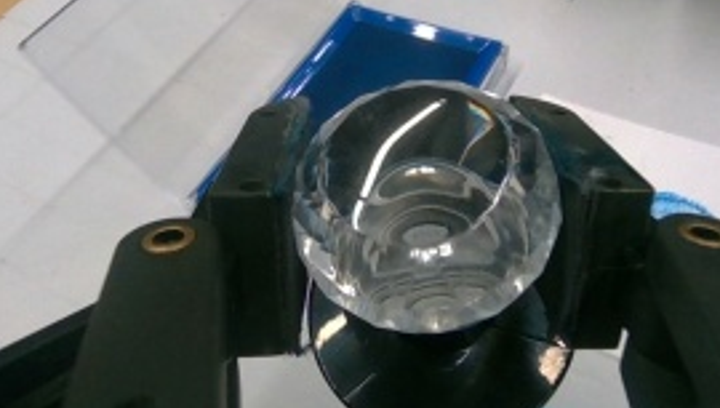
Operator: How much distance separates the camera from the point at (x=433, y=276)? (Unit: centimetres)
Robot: About 8.5cm.
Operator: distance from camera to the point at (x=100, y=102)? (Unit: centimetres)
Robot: Approximately 21.9cm.
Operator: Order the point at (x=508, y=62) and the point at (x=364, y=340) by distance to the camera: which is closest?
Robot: Looks like the point at (x=364, y=340).
